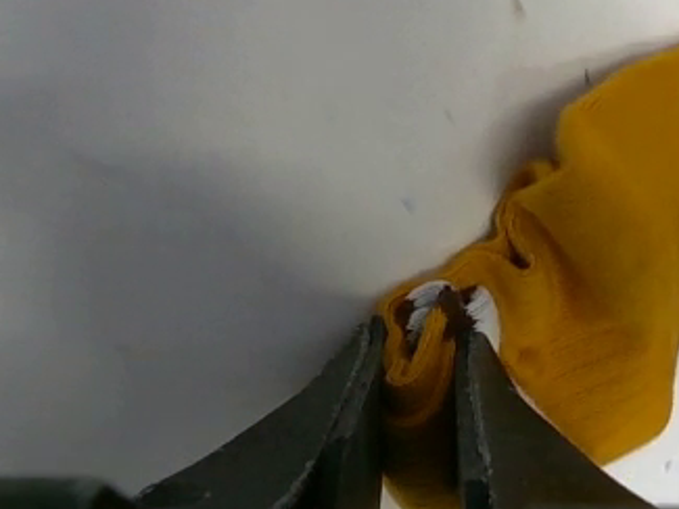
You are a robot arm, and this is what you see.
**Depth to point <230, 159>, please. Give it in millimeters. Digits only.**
126

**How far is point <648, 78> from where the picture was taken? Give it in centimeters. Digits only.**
16.3

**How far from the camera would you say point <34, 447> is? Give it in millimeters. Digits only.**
128

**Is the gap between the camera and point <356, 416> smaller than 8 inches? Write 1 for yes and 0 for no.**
1

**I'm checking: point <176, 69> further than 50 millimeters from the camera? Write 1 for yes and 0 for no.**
1

